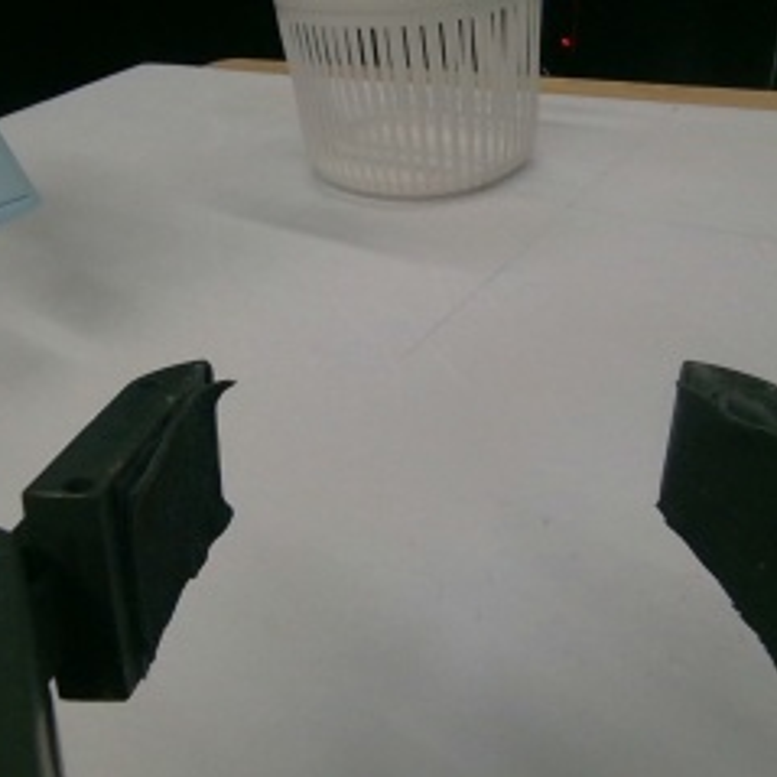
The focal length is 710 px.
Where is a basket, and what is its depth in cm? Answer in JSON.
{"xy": [414, 69], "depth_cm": 30.4}
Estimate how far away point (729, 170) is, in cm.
33.3
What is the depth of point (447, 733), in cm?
14.4
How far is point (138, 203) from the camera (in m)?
0.40
